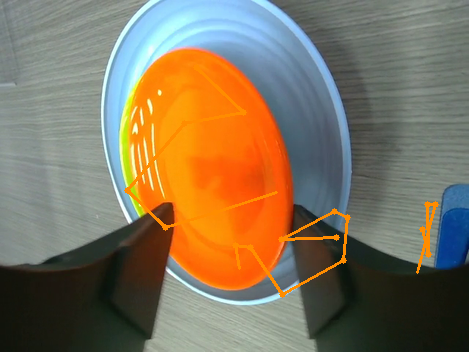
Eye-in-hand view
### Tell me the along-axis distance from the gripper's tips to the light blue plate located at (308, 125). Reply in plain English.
3.4 cm along the approach axis.

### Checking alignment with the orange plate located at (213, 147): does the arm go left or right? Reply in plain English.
Left, that's it.

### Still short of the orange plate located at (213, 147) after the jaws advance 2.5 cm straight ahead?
Yes.

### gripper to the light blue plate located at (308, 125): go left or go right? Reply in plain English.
Looks like right.

